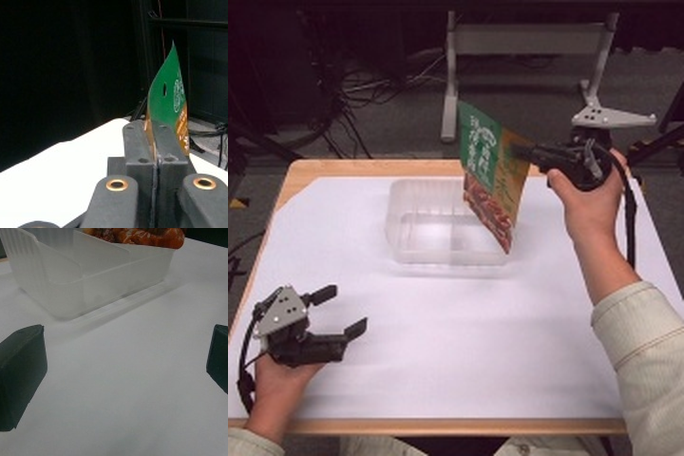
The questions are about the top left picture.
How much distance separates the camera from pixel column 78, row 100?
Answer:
135.3 centimetres
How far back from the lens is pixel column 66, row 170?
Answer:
51.8 centimetres
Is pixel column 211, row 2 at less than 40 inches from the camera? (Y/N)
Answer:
N
